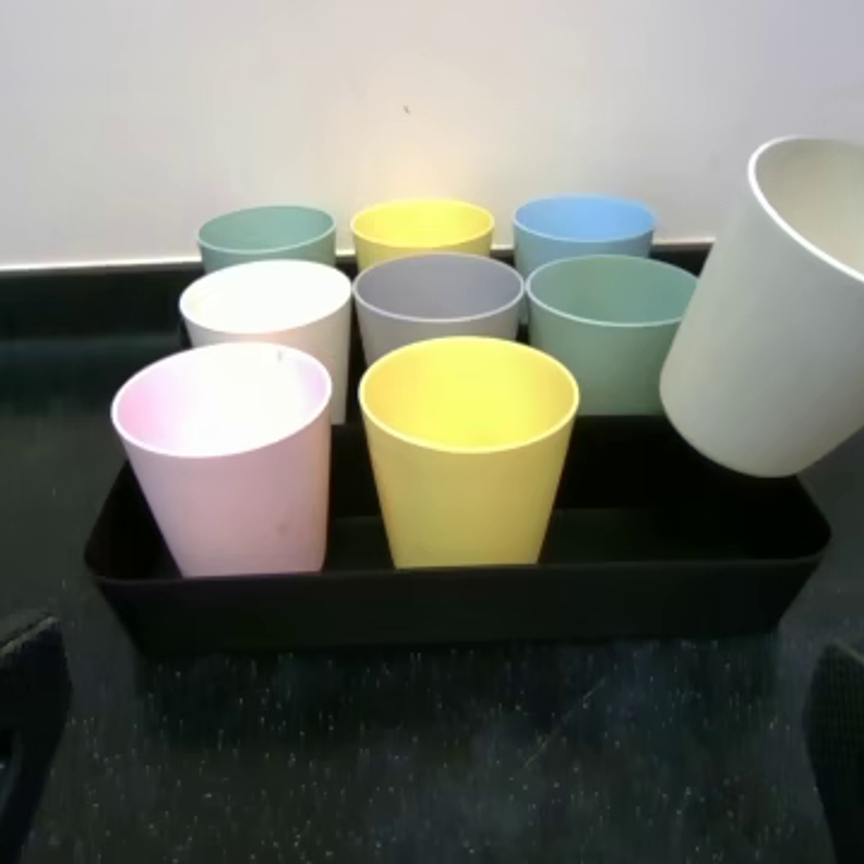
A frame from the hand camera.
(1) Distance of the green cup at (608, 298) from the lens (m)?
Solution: Depth: 0.404 m.
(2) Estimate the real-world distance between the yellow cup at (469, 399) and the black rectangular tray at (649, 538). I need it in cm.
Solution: Estimated: 10.0 cm.
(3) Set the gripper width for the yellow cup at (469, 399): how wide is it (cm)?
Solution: The yellow cup at (469, 399): about 6.3 cm.
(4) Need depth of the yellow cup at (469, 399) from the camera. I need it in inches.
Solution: Depth: 12.0 in.
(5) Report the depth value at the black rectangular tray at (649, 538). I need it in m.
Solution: 0.328 m from the camera.
